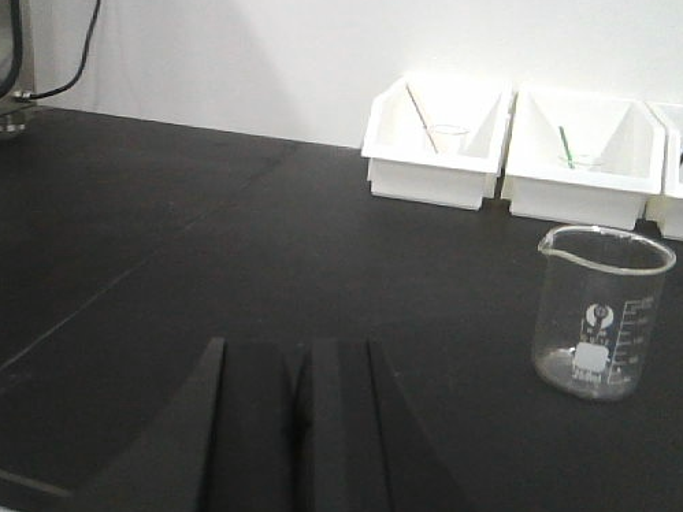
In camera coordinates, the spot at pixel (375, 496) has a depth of 81 millimetres.
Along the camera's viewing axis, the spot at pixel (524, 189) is 782 millimetres out.
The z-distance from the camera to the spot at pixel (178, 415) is 94 millimetres.
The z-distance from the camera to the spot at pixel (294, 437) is 94 millimetres.
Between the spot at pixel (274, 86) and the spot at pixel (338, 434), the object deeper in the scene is the spot at pixel (274, 86).
